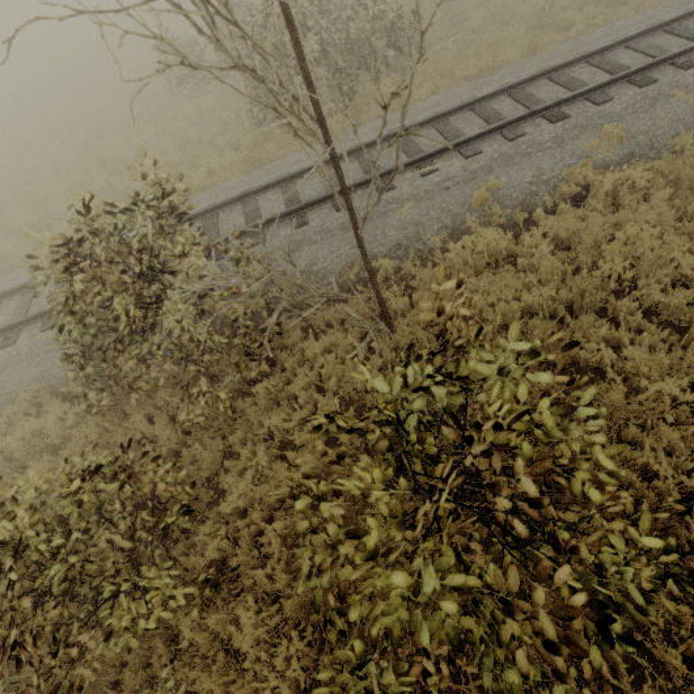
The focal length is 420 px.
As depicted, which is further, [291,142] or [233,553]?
[291,142]

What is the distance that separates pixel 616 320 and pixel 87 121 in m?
23.5

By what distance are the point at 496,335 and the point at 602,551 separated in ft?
14.6

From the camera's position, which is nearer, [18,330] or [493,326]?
[493,326]

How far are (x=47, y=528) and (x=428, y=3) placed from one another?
68.1 feet

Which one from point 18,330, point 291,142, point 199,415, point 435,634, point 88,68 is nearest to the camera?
point 435,634

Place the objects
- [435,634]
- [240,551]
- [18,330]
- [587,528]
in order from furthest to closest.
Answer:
[18,330], [240,551], [587,528], [435,634]

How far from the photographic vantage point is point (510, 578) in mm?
2261

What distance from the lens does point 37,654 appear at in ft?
11.1

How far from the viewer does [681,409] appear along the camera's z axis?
520 cm

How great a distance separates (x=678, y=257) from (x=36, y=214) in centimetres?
1904

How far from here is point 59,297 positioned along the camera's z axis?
6365 mm

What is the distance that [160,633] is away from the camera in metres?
5.53

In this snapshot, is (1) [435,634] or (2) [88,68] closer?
(1) [435,634]

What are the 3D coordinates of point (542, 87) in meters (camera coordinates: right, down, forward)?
(4.85, -6.42, 9.97)

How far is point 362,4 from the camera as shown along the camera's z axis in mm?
13134

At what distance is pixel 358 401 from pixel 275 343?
221cm

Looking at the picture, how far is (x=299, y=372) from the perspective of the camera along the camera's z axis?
7.54 meters

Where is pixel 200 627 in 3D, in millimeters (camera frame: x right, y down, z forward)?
(-1835, 3559, 5501)

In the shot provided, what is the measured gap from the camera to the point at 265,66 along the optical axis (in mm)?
12430

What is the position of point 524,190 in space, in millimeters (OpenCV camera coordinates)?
(3596, -3163, 8215)

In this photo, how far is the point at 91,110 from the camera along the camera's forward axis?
66.8 ft
